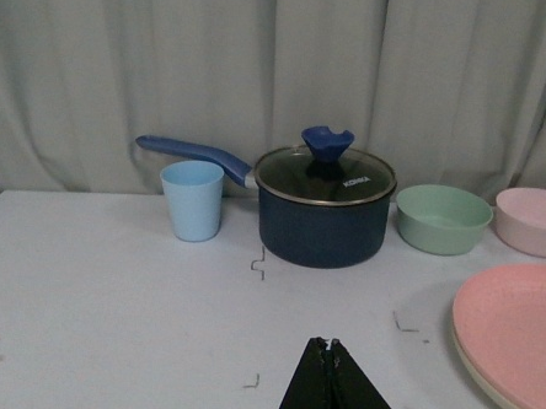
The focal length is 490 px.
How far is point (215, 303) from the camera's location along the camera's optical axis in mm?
511

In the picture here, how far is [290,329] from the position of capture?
1.564 ft

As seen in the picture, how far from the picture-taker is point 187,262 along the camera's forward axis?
578 millimetres

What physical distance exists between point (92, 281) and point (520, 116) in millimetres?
561

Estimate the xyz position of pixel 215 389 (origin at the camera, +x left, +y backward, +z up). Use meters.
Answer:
(0.049, -0.408, -0.158)

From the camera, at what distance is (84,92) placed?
63.2 centimetres

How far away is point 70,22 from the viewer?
0.585 metres

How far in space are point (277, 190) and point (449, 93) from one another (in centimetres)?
25.4

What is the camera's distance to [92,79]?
0.622 m

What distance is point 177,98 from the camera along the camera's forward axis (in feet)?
2.072

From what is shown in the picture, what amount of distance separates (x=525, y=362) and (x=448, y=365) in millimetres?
69

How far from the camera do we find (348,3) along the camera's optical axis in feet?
1.872

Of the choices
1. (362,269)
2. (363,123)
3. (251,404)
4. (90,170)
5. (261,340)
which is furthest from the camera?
(90,170)

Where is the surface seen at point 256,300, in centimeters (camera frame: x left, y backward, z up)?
(1.8, -51.9, -10.3)

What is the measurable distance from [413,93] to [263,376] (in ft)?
1.287

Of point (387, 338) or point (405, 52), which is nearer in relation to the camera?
point (387, 338)

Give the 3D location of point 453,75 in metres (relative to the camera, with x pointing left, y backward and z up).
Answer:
(-0.217, -0.603, 0.155)

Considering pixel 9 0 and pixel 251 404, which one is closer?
pixel 251 404

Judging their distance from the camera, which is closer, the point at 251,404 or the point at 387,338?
the point at 251,404

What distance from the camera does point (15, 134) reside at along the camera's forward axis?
2.184 feet

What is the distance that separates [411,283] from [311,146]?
0.626 feet

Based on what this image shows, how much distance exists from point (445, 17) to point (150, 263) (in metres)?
0.441

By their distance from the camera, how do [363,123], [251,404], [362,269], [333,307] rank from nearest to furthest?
[251,404], [333,307], [362,269], [363,123]
